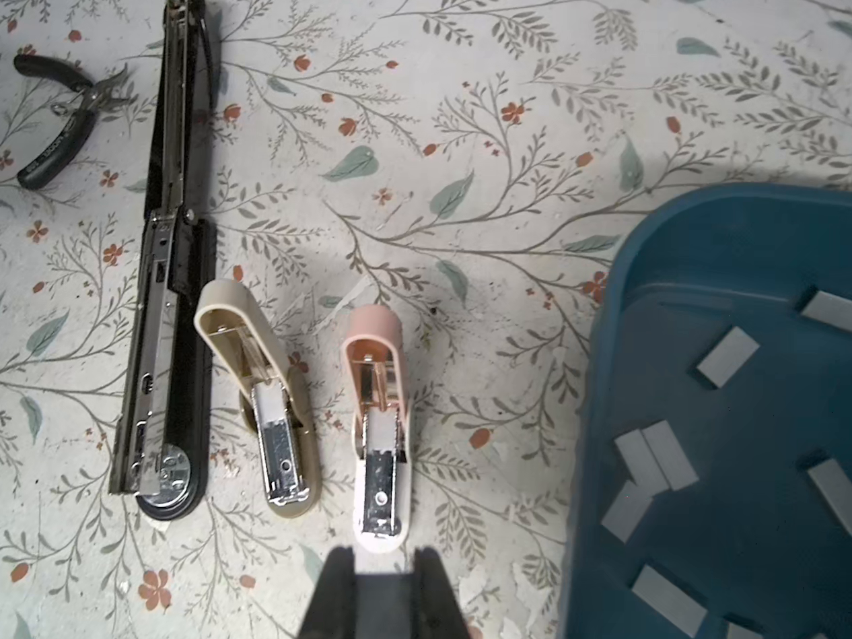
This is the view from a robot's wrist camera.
What is the lateral distance, with direction, from the gripper tips to the staples? [meters] Right: 0.191 meters.
What is the lateral distance, with direction, from the gripper tips to the teal tray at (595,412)? [meters] Right: 0.074 meters.
Advance the TCP 0.1 meters along its approach direction: would it remain short of the staples? Nope.
How far should the end effector advance along its axis to be level with the teal tray? [meters] 0.062 meters.
